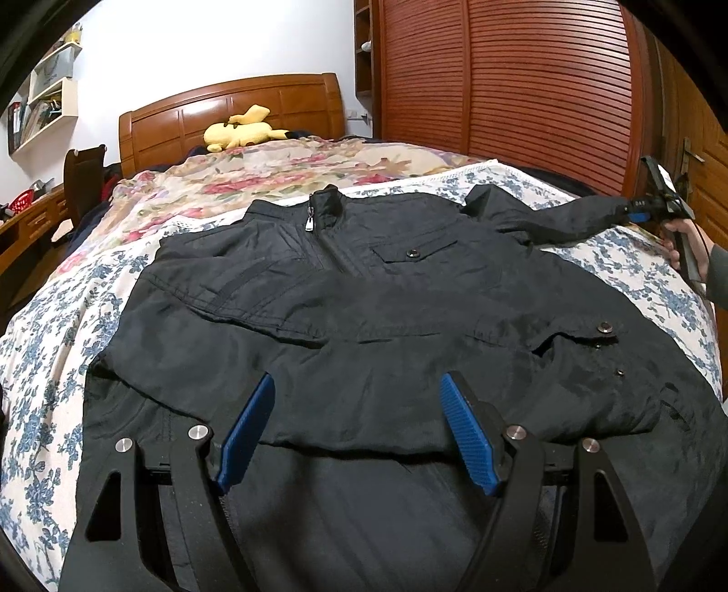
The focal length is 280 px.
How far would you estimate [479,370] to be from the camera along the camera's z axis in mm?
148

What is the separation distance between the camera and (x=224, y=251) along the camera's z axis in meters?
0.315

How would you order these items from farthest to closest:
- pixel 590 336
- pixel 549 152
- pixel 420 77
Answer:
1. pixel 420 77
2. pixel 549 152
3. pixel 590 336

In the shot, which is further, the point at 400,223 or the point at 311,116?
the point at 311,116

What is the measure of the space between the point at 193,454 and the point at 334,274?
0.208m

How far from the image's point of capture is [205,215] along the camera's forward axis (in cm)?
48.0

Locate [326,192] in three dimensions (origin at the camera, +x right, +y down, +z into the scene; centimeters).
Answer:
(-4.5, -16.8, 39.3)

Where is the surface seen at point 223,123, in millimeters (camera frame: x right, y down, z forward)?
(-705, -957, 1123)

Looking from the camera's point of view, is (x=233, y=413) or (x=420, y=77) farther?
(x=420, y=77)

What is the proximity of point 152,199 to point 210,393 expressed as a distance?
92.0 centimetres

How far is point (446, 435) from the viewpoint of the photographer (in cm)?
11.8

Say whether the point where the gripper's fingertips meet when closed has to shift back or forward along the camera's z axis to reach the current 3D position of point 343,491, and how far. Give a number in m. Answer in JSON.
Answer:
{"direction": "back", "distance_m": 0.020}

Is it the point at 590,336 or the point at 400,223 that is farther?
the point at 400,223

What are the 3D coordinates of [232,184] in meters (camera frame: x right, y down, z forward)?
(-0.371, -0.361, 0.723)

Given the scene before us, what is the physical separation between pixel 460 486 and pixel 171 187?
45.31 inches

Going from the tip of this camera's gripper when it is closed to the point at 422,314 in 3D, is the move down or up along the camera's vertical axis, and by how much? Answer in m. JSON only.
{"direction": "up", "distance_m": 0.029}

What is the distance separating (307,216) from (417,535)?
39.1cm

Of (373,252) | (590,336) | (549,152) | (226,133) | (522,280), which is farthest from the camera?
(226,133)

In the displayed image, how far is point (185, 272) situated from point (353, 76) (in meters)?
1.891

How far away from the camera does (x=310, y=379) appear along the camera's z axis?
16.4cm

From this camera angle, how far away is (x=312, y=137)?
1.298 metres

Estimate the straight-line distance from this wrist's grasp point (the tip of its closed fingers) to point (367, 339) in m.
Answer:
0.054

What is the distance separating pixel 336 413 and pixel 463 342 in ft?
0.290

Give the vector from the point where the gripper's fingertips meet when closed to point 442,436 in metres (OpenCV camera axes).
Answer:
(0.040, 0.026, -0.012)

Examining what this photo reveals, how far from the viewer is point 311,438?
0.132m

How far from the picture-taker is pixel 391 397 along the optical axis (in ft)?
0.466

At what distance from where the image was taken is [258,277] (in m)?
0.243
